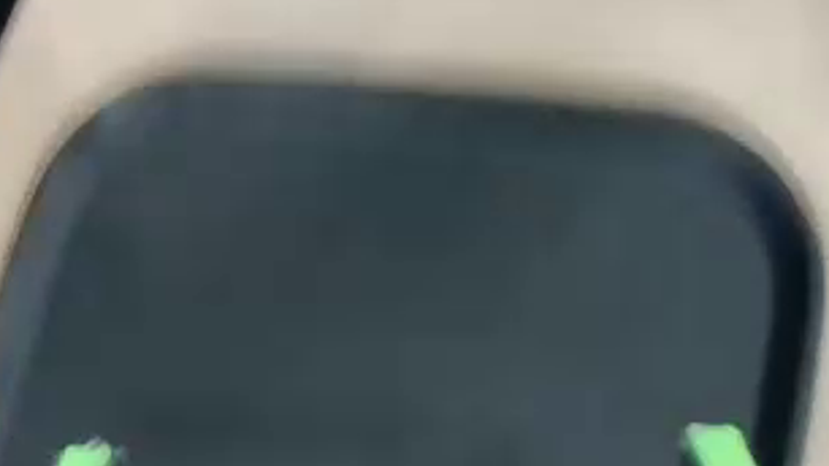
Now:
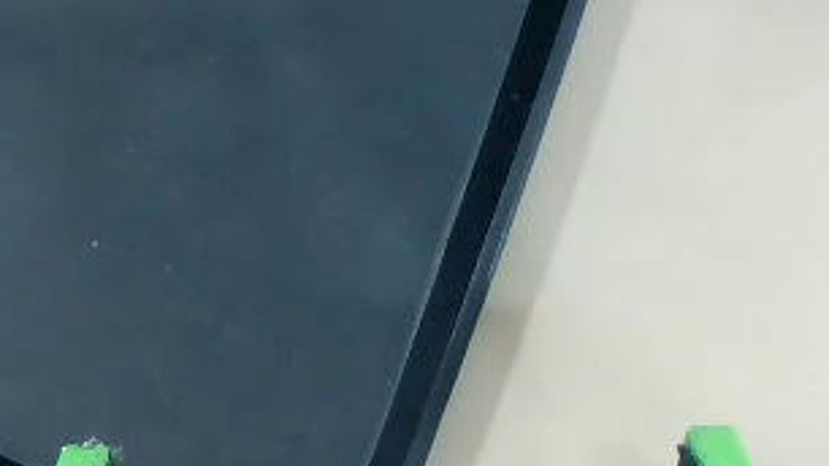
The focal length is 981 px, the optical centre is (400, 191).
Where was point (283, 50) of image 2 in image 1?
out of view
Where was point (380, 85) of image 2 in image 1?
out of view
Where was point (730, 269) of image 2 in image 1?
out of view
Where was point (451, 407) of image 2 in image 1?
out of view
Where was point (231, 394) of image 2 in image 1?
out of view
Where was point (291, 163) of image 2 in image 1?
out of view
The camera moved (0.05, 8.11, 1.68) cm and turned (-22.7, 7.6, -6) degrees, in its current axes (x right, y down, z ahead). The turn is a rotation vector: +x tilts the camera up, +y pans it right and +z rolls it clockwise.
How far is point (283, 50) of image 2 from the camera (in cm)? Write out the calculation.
Match in image 1: out of view, so can't triangulate
Estimated depth ≈ 26.0 cm
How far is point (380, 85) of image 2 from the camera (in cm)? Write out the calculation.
Match in image 1: out of view, so can't triangulate
Estimated depth ≈ 25.6 cm
